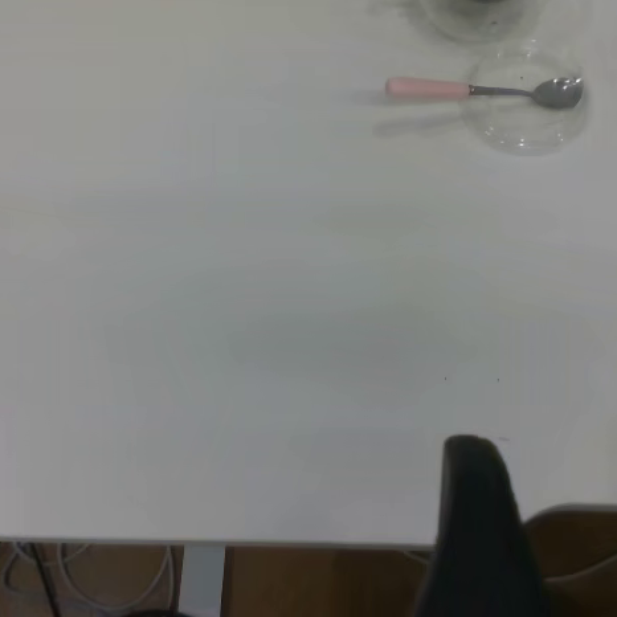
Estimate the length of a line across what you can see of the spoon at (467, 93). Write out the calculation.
True size ≈ 14.0 cm
Endpoints: (387, 93), (581, 93)
Size in pixels = 581 − 387 = 194 px
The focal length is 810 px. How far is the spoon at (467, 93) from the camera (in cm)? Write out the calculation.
Depth = focal length × true size / size in pixels = 810 × 14.0 / 194 = 58.5 cm
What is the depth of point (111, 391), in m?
0.485
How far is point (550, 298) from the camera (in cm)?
51.2
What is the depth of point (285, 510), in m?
0.456
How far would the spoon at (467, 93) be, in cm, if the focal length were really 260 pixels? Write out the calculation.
Depth = focal length × true size / size in pixels = 260 × 14.0 / 194 = 18.8 cm
